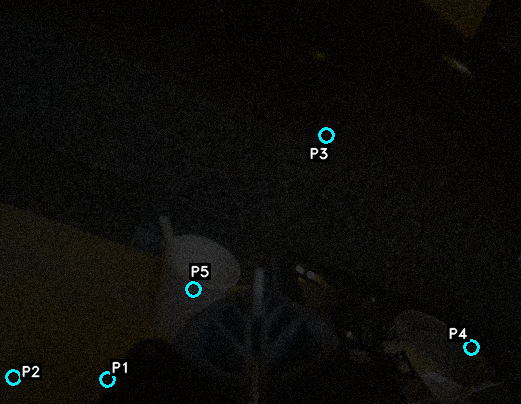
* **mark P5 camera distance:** 29.1 cm
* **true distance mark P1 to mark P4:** 47.7 cm
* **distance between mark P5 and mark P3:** 44.4 cm
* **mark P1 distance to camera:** 26.2 cm
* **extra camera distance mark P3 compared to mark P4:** 22.6 cm
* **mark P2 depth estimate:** 21.4 cm
